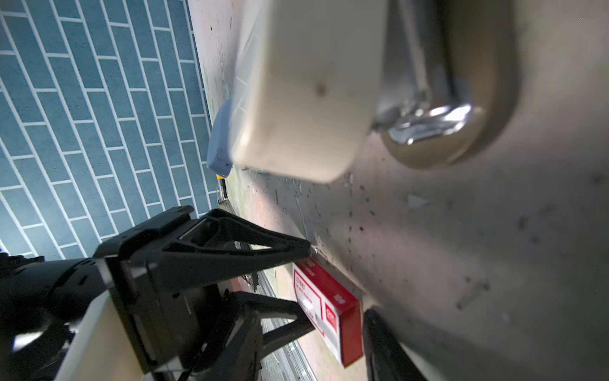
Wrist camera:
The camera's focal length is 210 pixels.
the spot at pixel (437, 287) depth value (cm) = 6.2
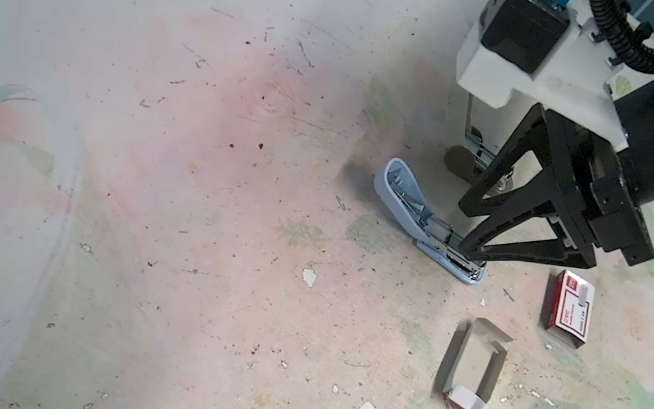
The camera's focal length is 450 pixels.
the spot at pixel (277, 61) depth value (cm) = 39.1
